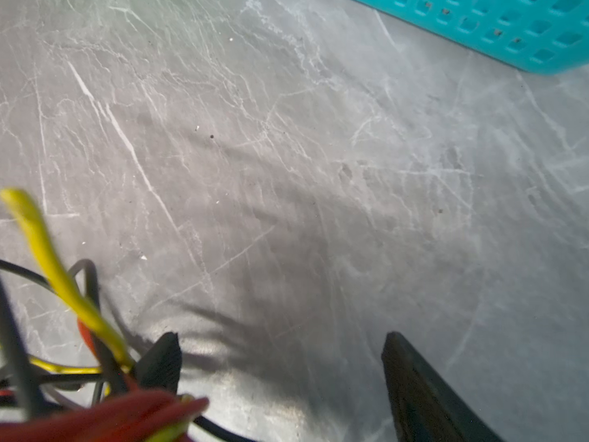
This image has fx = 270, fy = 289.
What lateral offset do the fingertips have to make up to be aligned with the teal basket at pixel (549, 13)?
right 9.3 centimetres
how far is the teal basket in front of gripper along the direction its pointing
5.3 centimetres
in gripper frame, up/down to the teal basket?
up 9.8 centimetres
